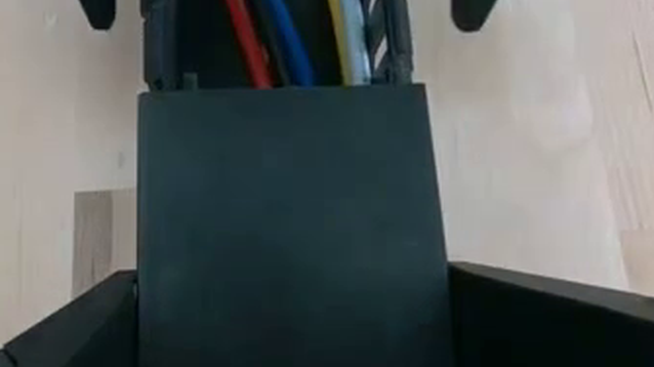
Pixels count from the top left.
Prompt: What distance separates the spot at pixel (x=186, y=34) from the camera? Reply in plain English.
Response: The z-distance from the camera to the spot at pixel (x=186, y=34) is 16cm.

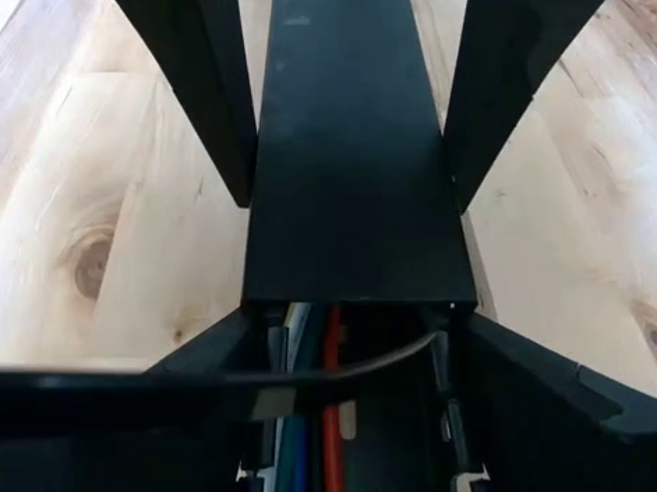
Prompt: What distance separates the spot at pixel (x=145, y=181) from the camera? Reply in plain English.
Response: The z-distance from the camera to the spot at pixel (x=145, y=181) is 18cm.

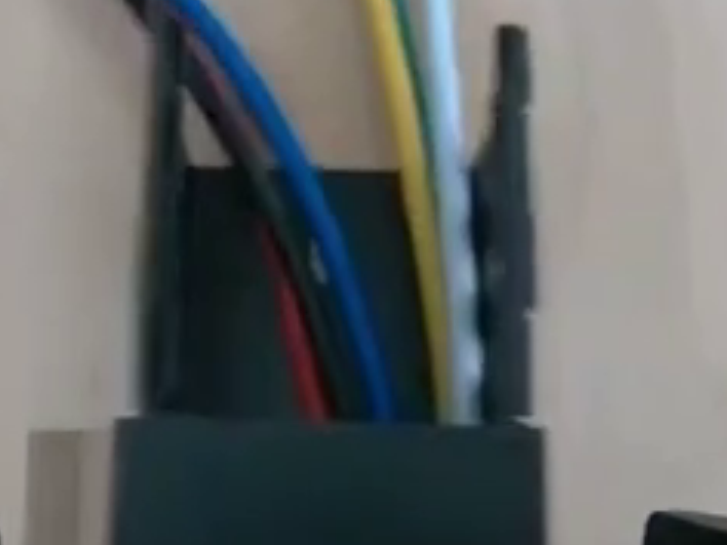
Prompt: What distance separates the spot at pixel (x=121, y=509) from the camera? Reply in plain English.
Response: The z-distance from the camera to the spot at pixel (x=121, y=509) is 11cm.

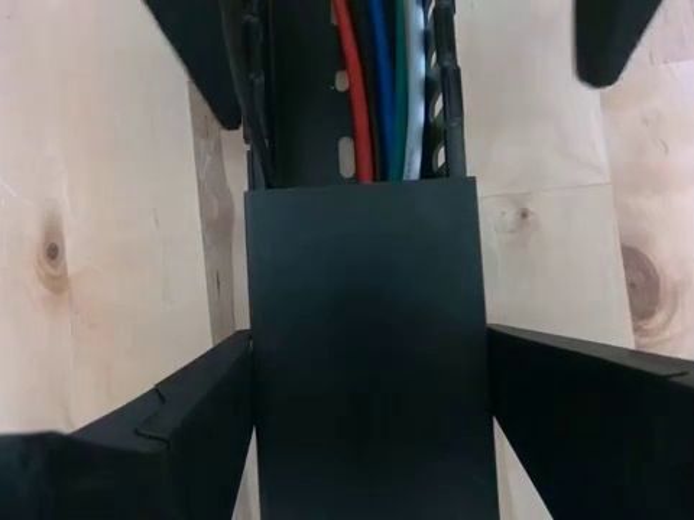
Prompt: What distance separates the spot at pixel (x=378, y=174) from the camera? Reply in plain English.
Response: The z-distance from the camera to the spot at pixel (x=378, y=174) is 13cm.

